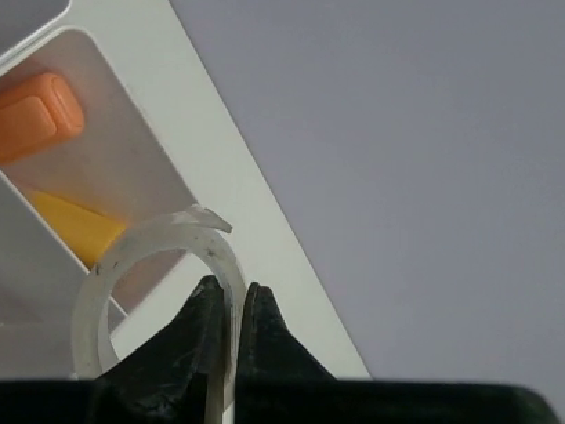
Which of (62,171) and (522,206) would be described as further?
(522,206)

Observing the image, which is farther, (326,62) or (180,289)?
(326,62)

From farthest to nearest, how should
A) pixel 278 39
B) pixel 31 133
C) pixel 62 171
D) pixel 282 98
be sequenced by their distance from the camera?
pixel 282 98 > pixel 278 39 > pixel 62 171 > pixel 31 133

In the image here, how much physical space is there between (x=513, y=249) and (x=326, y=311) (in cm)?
22.2

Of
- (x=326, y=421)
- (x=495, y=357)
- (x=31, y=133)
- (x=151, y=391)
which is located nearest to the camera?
(x=326, y=421)

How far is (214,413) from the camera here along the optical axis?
0.355 feet

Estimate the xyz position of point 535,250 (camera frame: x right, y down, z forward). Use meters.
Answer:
(0.249, 0.039, 0.543)

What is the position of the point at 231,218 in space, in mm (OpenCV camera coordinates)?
(-47, 7, 498)

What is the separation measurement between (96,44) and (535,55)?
14.02 inches

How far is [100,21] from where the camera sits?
1.261 feet

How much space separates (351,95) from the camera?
0.48 m

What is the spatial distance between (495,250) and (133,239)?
488 millimetres

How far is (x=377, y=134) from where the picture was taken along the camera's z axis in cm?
50.0

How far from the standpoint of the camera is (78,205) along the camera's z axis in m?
0.23

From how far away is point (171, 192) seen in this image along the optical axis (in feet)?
0.70

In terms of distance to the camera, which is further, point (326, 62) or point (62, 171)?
point (326, 62)

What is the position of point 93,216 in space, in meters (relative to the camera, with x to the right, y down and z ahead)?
(-0.081, 0.002, 0.229)

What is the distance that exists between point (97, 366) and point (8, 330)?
0.10m

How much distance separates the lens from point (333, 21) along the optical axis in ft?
1.45

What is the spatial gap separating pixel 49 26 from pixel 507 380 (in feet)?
2.26

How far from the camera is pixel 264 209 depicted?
55.6 centimetres

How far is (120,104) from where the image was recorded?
0.631 ft

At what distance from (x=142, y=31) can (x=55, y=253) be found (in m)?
0.29
